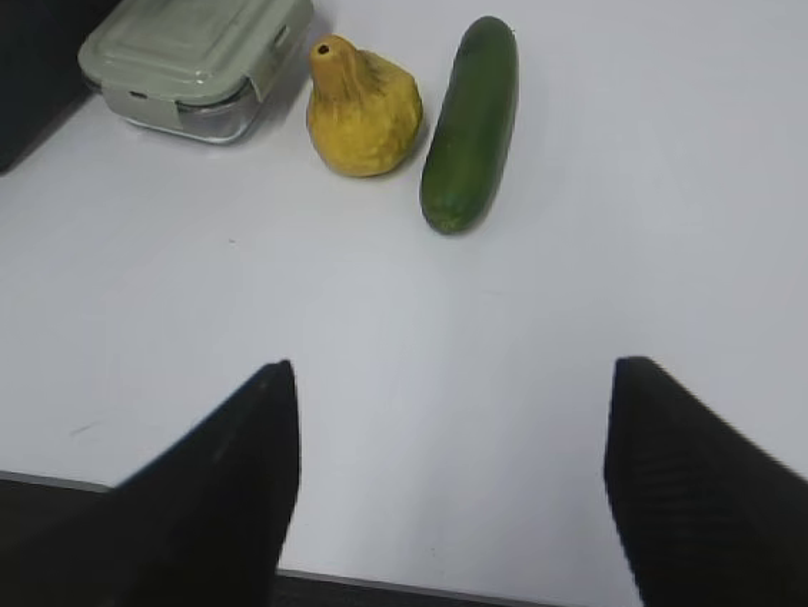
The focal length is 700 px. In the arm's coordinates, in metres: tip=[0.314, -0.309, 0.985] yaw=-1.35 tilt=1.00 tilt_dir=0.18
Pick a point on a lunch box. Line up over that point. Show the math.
Lunch box: pixel (199, 40)
Spot straight below the gripper: (421, 590)
Gap right in the picture ≈ -0.131 m
Gap up in the picture ≈ 0.284 m
Picture right, in the arm's axes = (cos(yaw), sin(yaw)) = (cos(-1.35), sin(-1.35)) = (0.219, -0.976)
Picture up, in the arm's axes = (-sin(yaw), cos(yaw)) = (0.976, 0.219)
Move = gap right × picture right + gap up × picture up = -0.131 × (0.219, -0.976) + 0.284 × (0.976, 0.219) = (0.248, 0.190) m
Target = tip + move = (0.314, -0.309) + (0.248, 0.190) = (0.562, -0.119) m
Distance to move = √(0.248² + 0.190²) = 0.312 m
Already lined up (within 0.02 m)? 0.312 ≥ 0.02, so no
